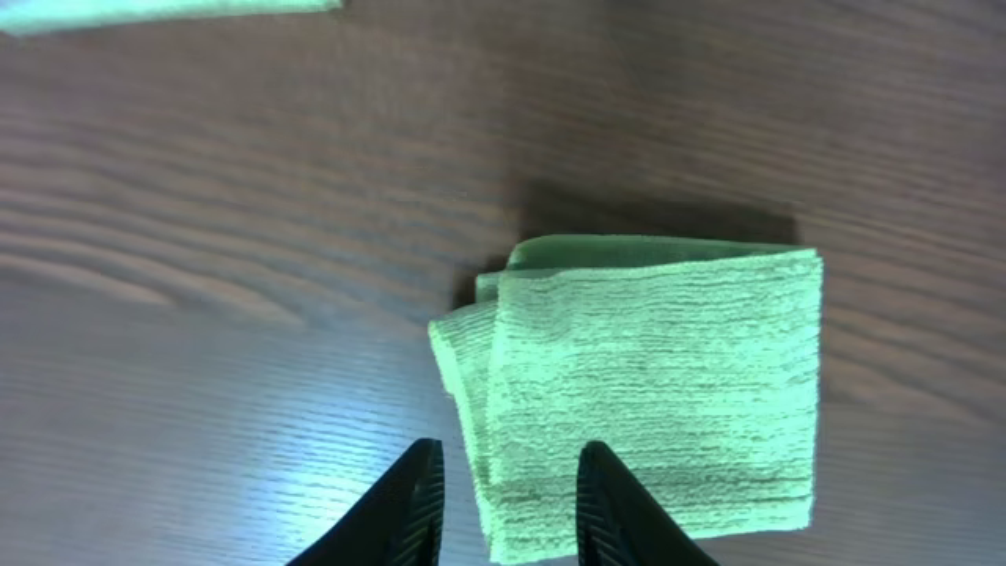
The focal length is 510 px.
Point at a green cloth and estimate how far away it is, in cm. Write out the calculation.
Location: (634, 343)
Edge pixels: (458, 409), (818, 364)
Span in pixels = sqrt((818 - 458)^2 + (409 - 364)^2) = 363 px
True span: about 15.6 cm
Depth = focal length * true span / span in pixels = 510 * 15.6 / 363 = 21.9 cm
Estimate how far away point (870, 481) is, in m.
0.25
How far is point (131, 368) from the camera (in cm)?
23.2
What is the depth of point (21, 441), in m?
0.23
